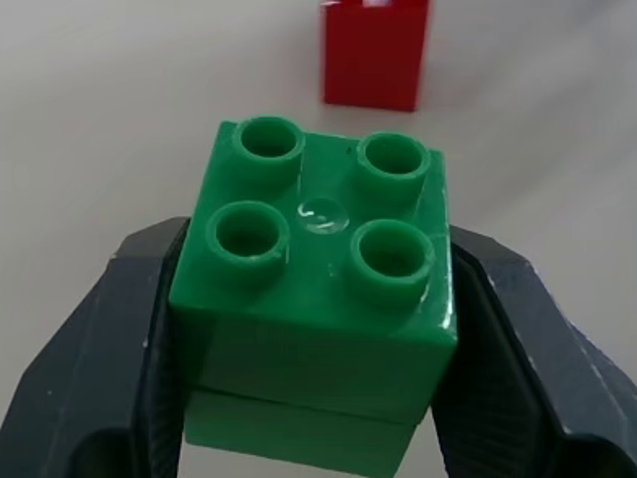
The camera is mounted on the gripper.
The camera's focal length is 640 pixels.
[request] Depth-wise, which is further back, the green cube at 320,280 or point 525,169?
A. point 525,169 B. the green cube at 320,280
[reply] A
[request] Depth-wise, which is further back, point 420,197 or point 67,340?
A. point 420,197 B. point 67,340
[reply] A
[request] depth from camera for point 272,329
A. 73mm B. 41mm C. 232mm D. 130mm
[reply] A
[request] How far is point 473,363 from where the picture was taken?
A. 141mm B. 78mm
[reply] B
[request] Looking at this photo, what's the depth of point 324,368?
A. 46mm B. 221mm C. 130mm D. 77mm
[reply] D
